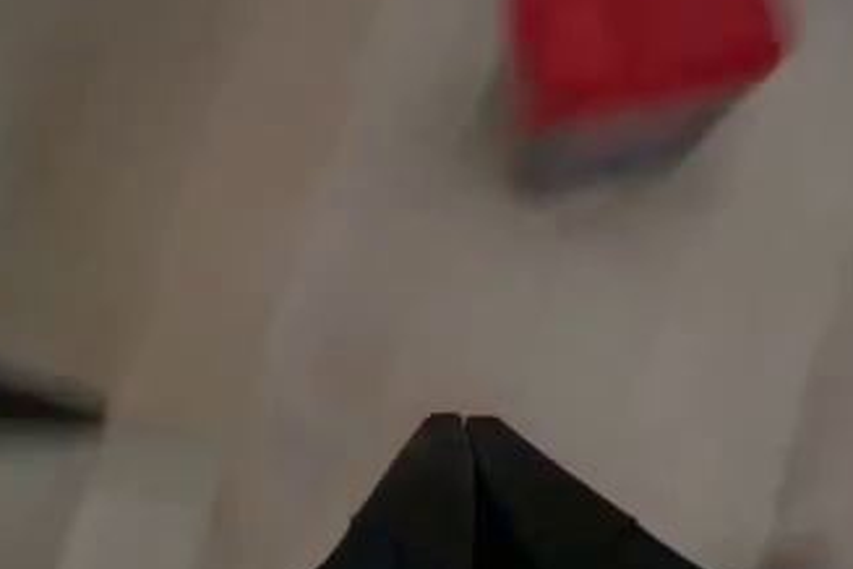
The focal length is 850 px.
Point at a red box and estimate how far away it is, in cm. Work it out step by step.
Pixel: (645, 27)
Edges: (515, 68), (776, 16)
Apparent size = √((776 − 515)² + (68 − 16)²) = 266 px
Real size ≈ 6.4 cm
Distance = focal length × real size ÷ apparent size = 850 × 6.4 ÷ 266 = 20.5 cm
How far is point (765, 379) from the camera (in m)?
0.27
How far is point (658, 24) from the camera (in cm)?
20.4
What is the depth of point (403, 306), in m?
0.28
